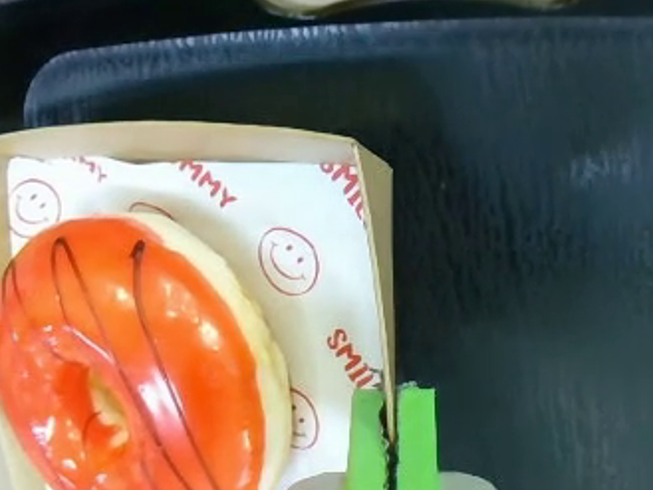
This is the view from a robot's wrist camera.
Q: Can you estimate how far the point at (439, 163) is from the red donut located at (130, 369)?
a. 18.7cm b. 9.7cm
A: b
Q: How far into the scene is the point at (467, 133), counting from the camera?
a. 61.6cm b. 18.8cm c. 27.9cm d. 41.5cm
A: b
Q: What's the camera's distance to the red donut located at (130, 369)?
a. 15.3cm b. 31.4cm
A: a
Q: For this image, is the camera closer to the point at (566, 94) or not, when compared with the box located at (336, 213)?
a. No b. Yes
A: a
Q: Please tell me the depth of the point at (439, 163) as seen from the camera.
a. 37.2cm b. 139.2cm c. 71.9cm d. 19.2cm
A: d
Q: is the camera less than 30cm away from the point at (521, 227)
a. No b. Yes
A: b
